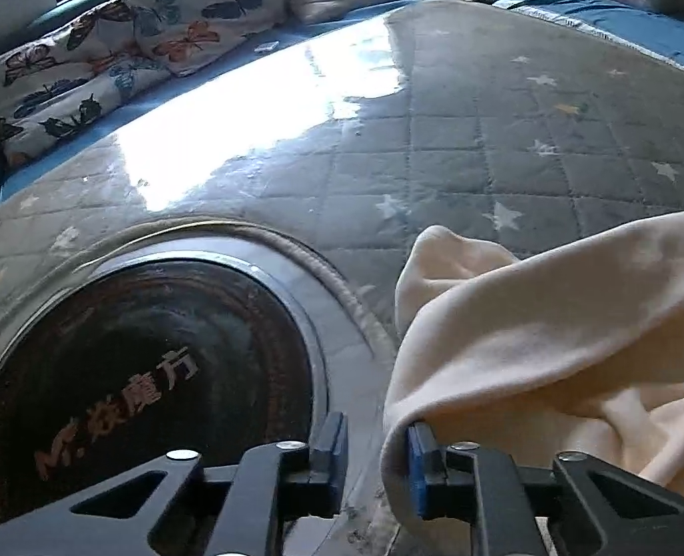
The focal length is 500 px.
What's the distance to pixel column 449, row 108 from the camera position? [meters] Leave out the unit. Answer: 0.383
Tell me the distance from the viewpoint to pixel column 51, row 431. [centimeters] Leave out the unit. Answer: 23.2
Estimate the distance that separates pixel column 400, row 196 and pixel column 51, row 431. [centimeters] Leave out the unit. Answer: 25.3
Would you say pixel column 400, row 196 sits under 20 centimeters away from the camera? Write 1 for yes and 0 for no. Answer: 0
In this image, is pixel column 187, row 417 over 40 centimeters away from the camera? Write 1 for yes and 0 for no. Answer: 0
